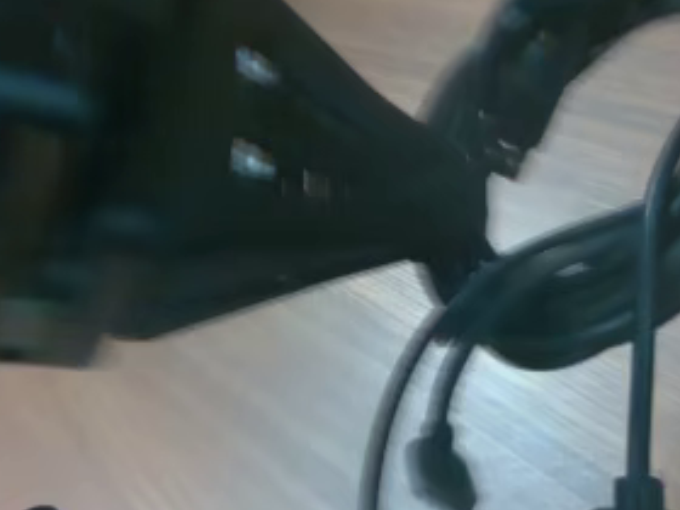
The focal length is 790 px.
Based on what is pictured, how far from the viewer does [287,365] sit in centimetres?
41.2

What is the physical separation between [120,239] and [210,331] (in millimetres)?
335

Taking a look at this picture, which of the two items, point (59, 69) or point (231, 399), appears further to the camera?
point (231, 399)

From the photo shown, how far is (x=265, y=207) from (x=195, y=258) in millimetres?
15

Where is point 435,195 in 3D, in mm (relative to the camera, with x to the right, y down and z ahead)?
(21, -13, 169)

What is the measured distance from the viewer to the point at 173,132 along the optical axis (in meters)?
0.13

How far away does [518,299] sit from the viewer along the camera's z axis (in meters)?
0.16

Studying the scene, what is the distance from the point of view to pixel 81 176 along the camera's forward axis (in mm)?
126

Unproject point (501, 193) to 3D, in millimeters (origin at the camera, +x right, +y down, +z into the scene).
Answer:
(83, -32, 397)

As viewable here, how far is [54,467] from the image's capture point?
46.5cm

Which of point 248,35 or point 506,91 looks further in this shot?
point 506,91

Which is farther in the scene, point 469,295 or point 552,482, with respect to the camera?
point 552,482

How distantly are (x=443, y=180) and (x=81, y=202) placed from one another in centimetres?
7.6

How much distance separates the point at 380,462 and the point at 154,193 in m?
0.24

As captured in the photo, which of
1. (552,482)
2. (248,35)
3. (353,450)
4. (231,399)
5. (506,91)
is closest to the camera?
(248,35)

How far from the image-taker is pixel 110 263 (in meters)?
0.13

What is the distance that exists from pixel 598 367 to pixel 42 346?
9.00 inches

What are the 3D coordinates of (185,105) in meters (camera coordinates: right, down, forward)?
(-0.025, -0.024, 0.135)

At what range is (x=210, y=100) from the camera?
13.9 centimetres

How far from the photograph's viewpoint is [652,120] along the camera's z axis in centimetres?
37.0

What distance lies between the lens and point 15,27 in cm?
12.0

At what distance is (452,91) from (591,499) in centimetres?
17.9

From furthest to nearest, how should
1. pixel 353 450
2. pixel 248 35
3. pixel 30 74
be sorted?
pixel 353 450
pixel 248 35
pixel 30 74
